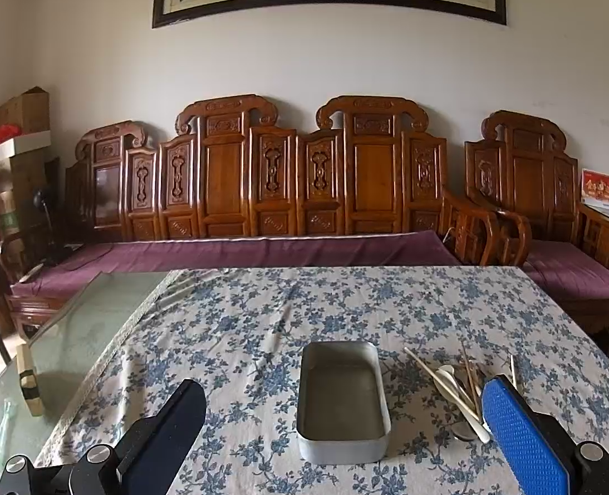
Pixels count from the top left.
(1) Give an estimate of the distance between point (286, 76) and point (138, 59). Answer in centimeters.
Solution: ~85.6 centimeters
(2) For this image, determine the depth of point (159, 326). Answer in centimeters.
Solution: ~71.7 centimeters
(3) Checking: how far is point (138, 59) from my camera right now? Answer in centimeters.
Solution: ~152.0 centimeters
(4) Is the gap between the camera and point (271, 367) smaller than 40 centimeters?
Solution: no
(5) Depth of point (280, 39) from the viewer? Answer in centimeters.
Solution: ~145.7 centimeters
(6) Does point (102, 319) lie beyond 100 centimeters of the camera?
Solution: no
